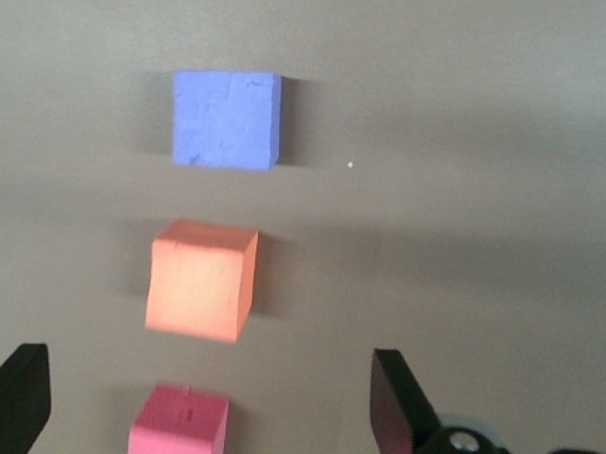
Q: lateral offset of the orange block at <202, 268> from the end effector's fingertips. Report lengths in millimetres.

Approximately 18 millimetres left.

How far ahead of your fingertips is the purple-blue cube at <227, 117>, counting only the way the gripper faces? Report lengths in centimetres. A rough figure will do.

About 18 centimetres, forward only.

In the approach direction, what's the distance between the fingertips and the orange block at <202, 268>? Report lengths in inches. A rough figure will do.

It's 7 inches.

